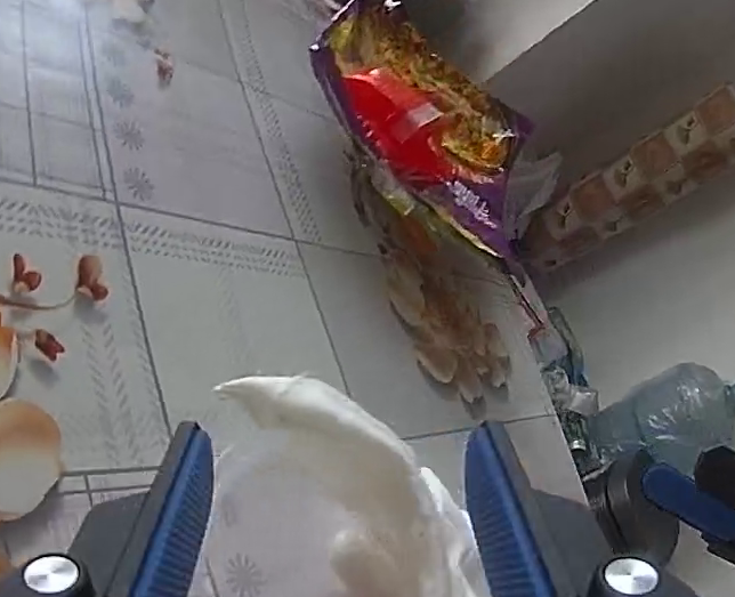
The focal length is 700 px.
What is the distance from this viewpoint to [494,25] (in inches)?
56.34

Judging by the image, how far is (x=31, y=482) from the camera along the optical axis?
185 millimetres

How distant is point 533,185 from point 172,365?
1.523 m

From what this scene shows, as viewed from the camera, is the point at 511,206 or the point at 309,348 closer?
the point at 309,348

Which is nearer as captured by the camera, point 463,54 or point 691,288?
point 463,54

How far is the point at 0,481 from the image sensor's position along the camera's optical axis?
176 millimetres

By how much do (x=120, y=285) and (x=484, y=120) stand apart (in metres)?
0.338

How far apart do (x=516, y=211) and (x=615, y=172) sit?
27.4cm

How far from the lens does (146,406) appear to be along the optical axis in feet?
0.767

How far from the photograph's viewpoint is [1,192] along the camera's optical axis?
0.223 meters

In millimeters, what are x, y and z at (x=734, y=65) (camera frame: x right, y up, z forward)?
(1010, 622, 1643)

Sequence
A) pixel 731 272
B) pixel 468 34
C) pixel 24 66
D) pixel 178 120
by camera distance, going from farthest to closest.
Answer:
pixel 731 272
pixel 468 34
pixel 178 120
pixel 24 66

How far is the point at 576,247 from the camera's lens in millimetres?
1796

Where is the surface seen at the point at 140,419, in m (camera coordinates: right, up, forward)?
(-0.077, -0.042, 0.229)

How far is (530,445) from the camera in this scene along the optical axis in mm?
432

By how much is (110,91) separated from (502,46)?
1287mm

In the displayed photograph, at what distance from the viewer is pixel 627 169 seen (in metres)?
1.631

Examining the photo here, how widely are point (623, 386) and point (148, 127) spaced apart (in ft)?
5.730

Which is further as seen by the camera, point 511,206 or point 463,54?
point 511,206

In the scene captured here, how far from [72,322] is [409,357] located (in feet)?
0.634

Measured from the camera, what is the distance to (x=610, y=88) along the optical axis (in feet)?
5.355

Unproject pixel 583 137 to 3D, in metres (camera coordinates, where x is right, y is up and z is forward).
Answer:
(0.587, 0.429, 1.789)

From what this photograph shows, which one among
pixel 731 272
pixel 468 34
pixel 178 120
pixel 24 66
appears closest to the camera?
pixel 24 66
